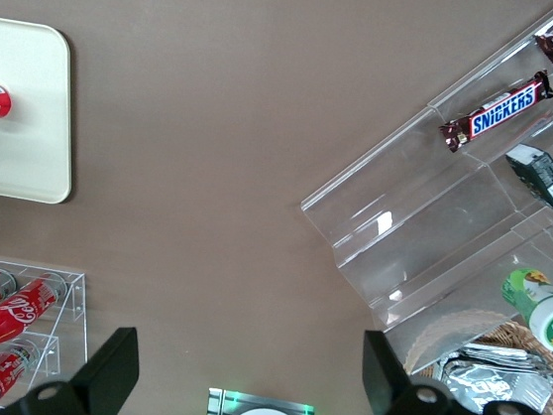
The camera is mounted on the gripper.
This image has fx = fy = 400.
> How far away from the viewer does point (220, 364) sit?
71.5 cm
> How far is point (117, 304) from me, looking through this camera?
68.8 cm
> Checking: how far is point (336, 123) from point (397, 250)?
21.9 cm
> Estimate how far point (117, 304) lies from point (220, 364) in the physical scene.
20.9 cm
